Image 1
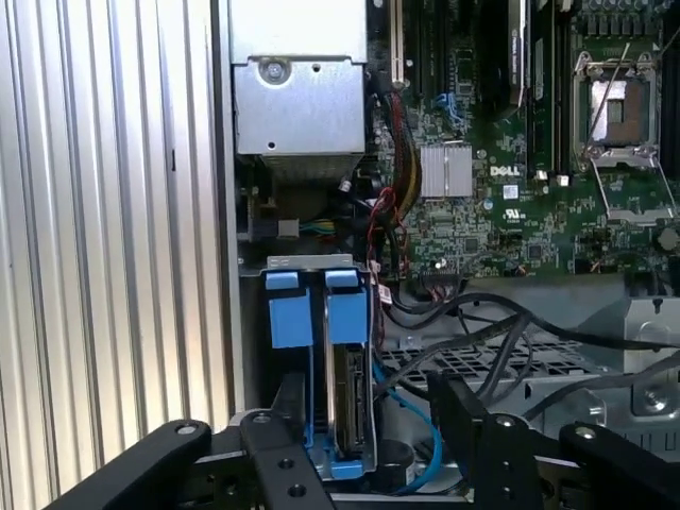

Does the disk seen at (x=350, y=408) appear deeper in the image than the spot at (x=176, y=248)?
no
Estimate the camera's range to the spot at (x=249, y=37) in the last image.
19.8 centimeters
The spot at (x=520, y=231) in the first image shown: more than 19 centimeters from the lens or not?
yes
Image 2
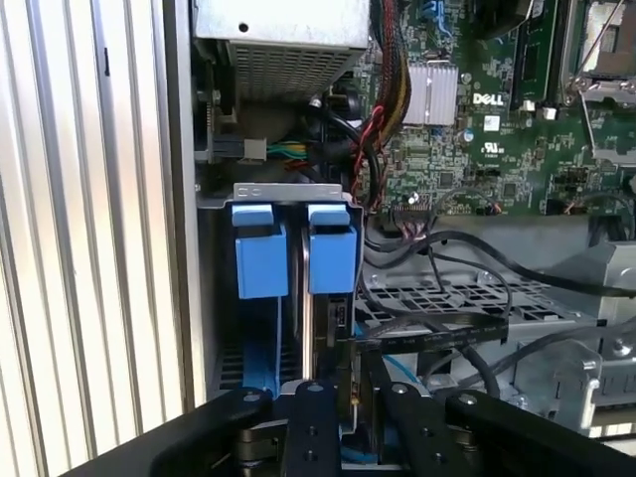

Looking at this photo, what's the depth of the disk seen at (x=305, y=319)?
18.0 centimeters
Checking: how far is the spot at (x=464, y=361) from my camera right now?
25.9 centimeters
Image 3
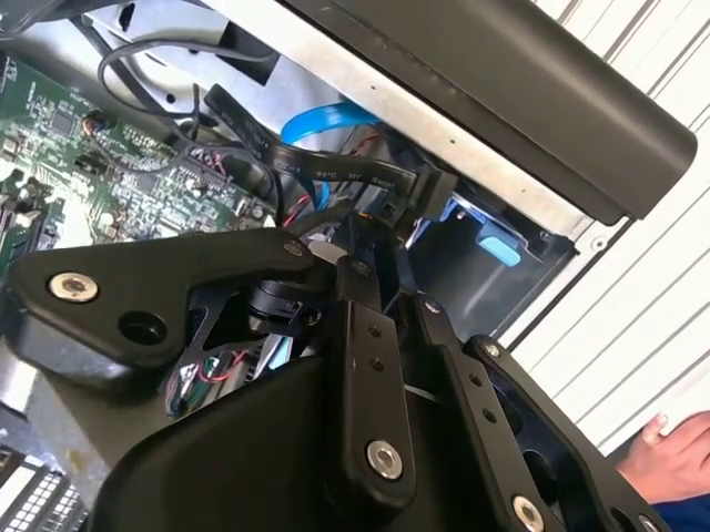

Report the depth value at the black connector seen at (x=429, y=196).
12.3 centimeters
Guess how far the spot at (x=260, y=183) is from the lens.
29.4 centimeters
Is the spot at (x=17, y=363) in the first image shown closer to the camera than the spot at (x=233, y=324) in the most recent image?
no
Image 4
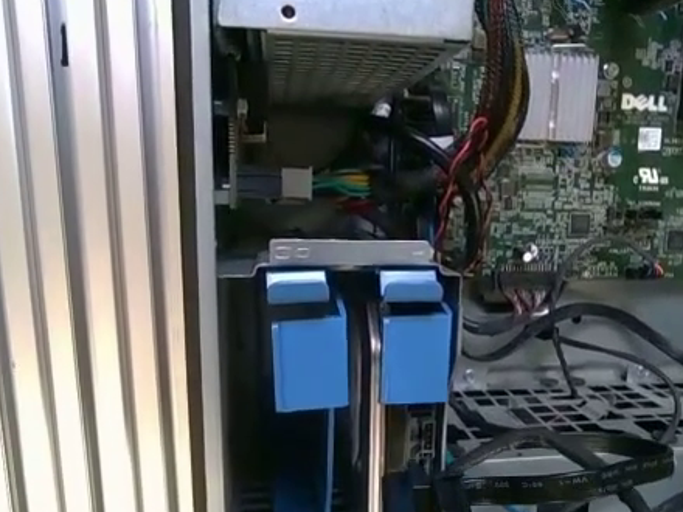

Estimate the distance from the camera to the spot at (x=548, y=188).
31.3 centimeters
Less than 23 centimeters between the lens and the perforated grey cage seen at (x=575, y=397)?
no
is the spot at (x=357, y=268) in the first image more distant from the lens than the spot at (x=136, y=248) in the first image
no
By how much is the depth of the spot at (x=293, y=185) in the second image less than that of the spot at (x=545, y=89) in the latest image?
14.0 centimeters
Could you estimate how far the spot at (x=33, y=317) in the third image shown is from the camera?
6.4 centimeters
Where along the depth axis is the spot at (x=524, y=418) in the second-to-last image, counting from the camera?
10.6 centimeters
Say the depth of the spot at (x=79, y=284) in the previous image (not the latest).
7.2 centimeters
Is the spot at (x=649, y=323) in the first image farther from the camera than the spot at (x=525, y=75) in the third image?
yes
